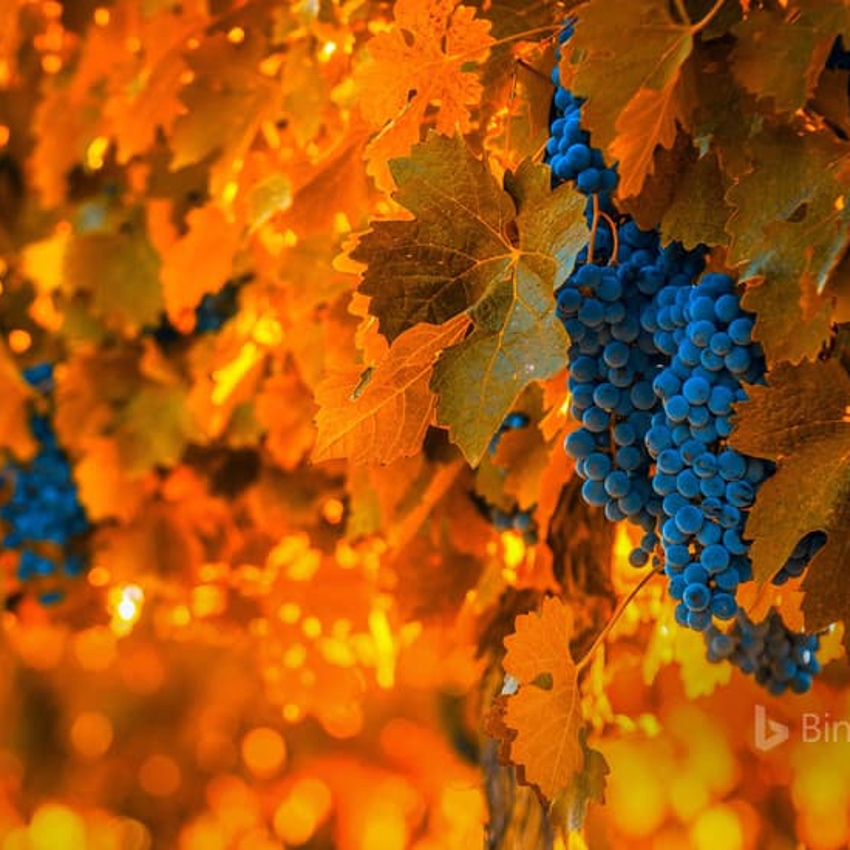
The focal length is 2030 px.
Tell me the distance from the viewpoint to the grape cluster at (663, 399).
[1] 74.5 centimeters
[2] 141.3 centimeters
[1]
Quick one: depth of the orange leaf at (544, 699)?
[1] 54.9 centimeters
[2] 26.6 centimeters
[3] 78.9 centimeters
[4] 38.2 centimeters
[3]
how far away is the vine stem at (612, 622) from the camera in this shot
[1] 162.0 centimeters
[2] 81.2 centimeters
[2]
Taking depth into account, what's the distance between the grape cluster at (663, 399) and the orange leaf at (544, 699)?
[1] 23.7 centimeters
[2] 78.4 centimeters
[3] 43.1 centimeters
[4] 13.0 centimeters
[4]
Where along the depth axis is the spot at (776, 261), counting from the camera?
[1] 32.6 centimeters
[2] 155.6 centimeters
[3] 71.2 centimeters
[3]
